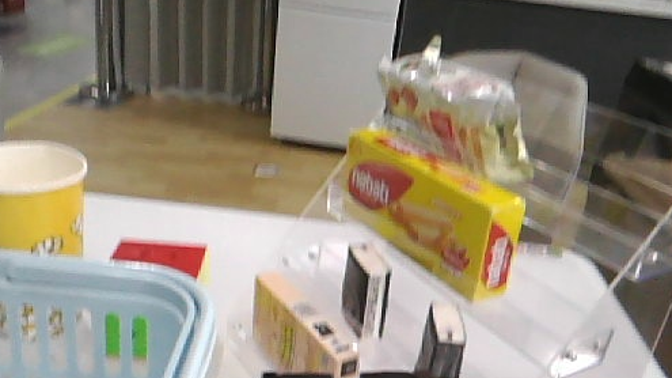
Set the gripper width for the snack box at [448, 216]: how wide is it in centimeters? 8.8
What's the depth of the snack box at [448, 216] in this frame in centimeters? 53.5
